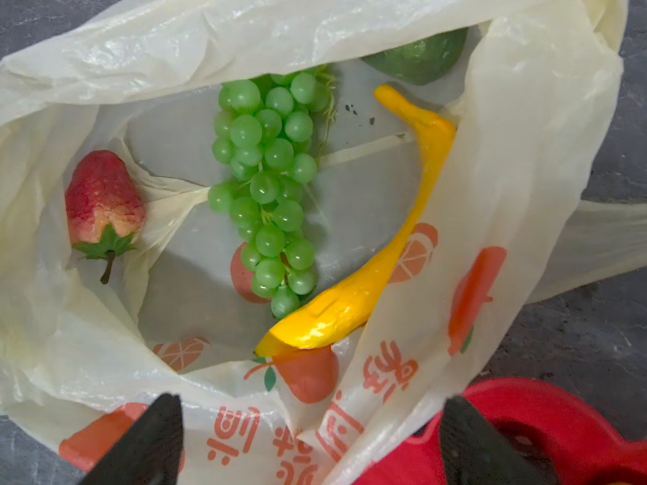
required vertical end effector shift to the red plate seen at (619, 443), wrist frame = Down by 80 millimeters.
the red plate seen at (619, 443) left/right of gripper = Right.
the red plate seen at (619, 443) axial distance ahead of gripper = 41 millimeters.
